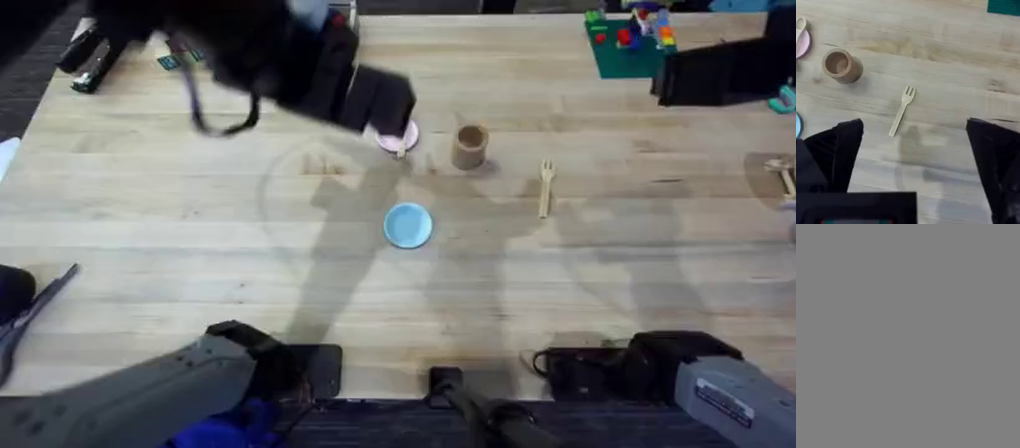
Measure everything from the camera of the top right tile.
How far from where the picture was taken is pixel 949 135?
47.3 cm

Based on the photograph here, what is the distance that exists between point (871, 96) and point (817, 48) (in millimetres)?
161

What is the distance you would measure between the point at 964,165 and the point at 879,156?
177mm

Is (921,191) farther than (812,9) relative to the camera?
No

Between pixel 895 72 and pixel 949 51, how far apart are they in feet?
0.416

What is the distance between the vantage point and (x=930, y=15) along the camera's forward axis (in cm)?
49.8

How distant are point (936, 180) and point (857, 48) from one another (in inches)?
12.85

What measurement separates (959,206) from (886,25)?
411 millimetres

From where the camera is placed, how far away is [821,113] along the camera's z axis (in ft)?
1.598

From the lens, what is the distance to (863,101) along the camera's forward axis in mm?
486

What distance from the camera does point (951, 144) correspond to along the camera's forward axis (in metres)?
0.471

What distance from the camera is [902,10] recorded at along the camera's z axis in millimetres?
502

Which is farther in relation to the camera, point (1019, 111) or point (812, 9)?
point (812, 9)

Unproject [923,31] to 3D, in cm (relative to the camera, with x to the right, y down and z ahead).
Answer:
(3.3, -17.7, 49.6)

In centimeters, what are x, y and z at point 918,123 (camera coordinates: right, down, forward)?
(2.3, 2.4, 47.8)

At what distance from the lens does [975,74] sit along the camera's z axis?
1.585 feet

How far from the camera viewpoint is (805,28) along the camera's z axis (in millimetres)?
491

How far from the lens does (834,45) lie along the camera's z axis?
1.638ft

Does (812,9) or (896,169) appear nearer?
(896,169)

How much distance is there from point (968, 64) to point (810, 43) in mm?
346

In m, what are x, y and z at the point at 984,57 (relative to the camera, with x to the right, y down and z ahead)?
(0.166, -0.118, 0.486)
